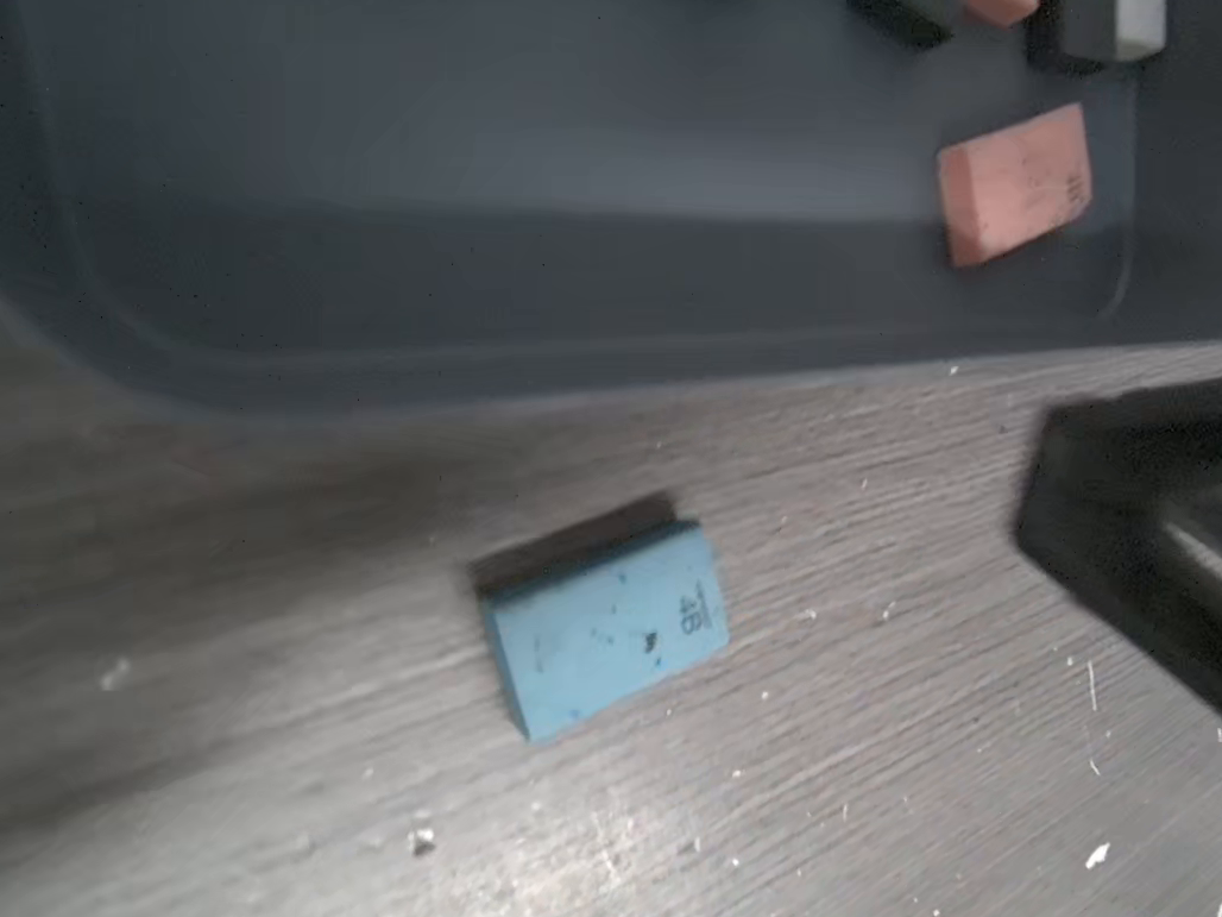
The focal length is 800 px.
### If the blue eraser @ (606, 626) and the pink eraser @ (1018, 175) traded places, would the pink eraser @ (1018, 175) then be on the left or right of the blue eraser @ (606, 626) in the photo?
Left

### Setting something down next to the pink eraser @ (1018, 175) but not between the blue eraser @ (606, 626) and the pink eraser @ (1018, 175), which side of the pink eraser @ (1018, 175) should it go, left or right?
Right

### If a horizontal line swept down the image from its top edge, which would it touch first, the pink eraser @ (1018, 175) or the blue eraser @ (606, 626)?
The pink eraser

